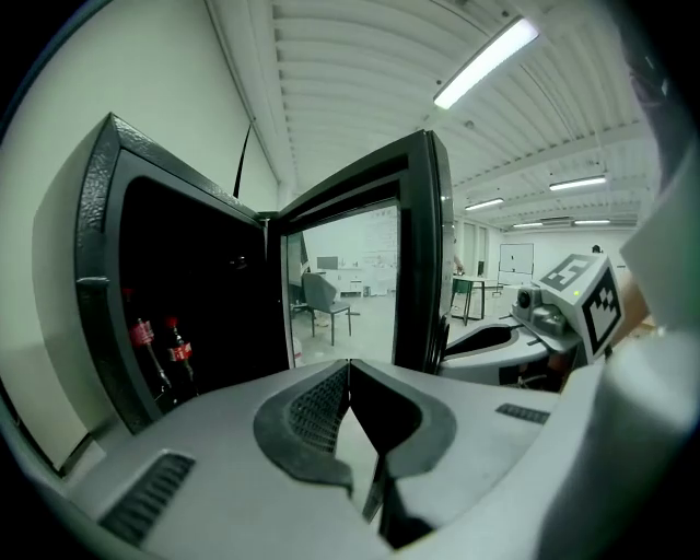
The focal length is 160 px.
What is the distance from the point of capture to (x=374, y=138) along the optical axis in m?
2.245

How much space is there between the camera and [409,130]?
1.958 meters

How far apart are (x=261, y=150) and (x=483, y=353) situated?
119.79 inches

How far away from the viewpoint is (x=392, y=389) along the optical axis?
2.67 inches

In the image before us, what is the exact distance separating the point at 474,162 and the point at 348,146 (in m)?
2.529

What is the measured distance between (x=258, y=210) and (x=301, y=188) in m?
2.558

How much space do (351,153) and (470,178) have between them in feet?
9.652

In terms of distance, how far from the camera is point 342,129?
206.1 centimetres

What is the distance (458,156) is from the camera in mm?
2410

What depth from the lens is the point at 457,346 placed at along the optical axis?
0.528 feet

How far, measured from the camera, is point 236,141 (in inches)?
47.81

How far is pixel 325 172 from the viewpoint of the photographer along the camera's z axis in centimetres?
347.6

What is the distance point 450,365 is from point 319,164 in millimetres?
4026

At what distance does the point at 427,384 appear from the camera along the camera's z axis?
0.213 ft

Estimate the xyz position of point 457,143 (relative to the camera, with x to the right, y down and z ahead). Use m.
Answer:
(1.844, -2.297, 2.040)

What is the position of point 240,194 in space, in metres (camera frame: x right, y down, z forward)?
(-1.203, -0.931, 1.511)

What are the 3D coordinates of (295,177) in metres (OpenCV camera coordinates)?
(-1.339, -2.529, 3.662)
